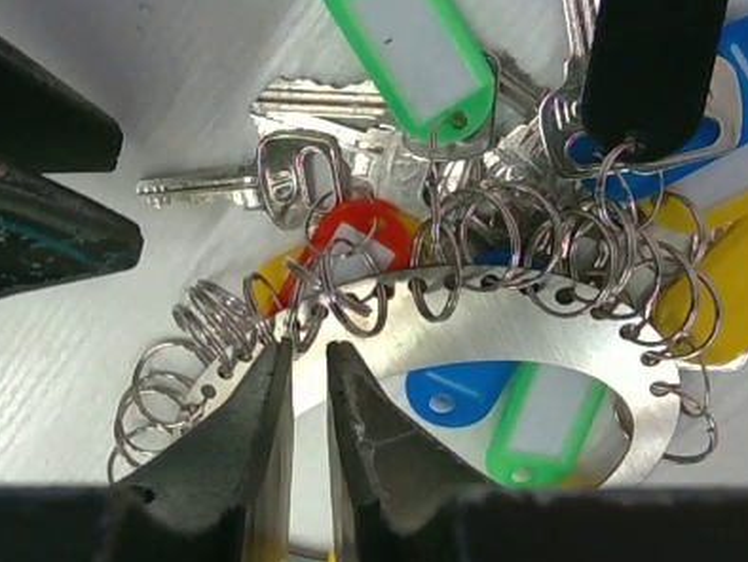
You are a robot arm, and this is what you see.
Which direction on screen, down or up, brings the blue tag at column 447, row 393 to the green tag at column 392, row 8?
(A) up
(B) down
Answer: (A)
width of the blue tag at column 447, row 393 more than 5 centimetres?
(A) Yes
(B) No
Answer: (B)
